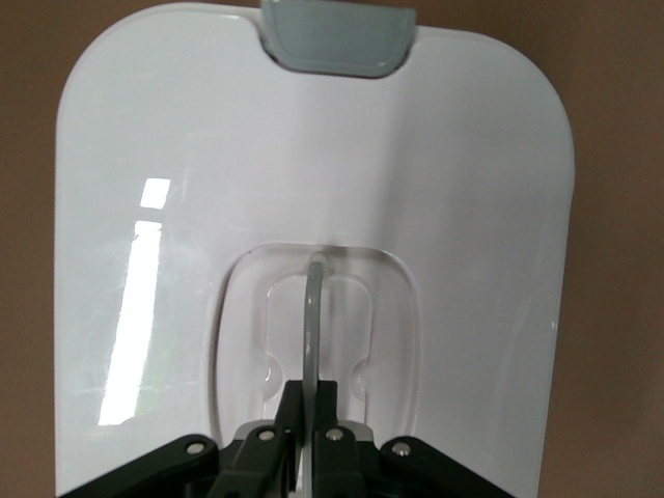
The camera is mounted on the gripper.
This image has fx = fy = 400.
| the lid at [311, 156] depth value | 230 mm. |
